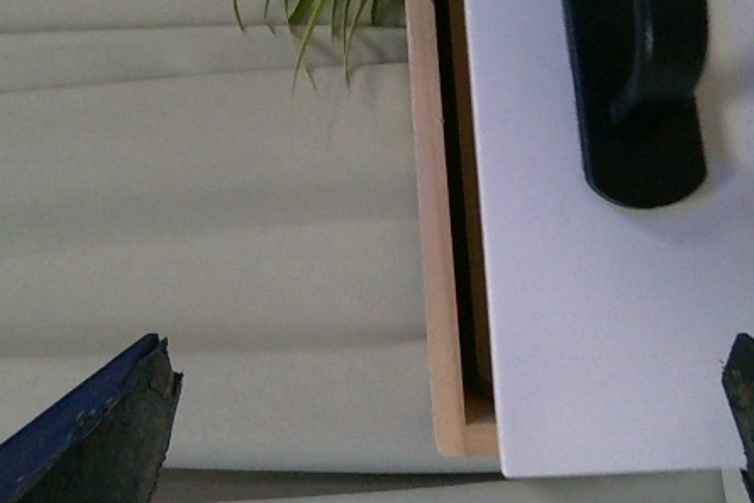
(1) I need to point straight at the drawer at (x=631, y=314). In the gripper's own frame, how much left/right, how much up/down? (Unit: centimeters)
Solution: right 5.0 cm and down 3.2 cm
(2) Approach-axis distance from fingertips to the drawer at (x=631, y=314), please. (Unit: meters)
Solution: about 0.048 m
